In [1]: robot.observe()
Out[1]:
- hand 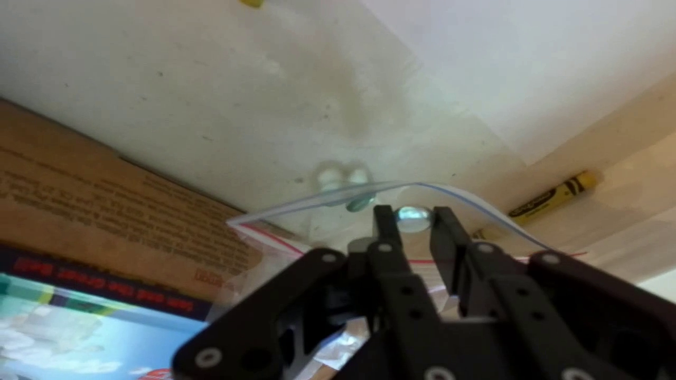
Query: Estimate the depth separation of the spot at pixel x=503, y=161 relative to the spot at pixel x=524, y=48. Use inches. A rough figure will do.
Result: 2
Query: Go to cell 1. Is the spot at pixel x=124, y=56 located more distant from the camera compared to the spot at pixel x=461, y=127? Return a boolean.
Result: false
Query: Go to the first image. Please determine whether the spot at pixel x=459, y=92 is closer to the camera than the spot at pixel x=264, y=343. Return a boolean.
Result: false
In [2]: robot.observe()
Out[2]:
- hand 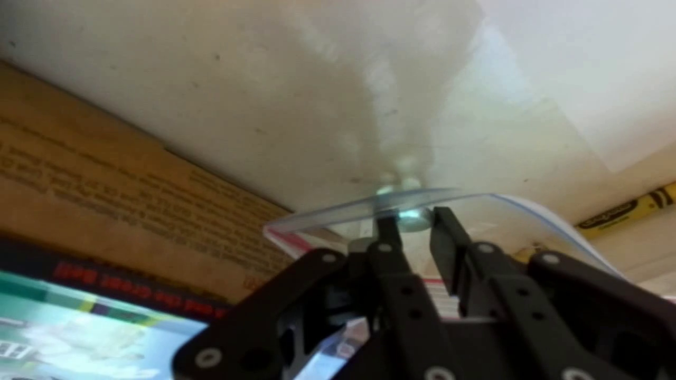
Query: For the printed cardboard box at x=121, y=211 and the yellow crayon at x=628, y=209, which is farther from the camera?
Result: yellow crayon
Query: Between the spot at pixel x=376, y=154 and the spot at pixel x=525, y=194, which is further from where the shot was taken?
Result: spot at pixel x=525, y=194
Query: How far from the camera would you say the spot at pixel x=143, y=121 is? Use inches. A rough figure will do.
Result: 5
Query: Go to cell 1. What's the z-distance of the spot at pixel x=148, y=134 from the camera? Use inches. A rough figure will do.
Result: 6
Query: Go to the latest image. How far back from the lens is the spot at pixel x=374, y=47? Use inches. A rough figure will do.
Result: 5
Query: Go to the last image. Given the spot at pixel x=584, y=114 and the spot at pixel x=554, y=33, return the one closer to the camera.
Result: spot at pixel x=554, y=33
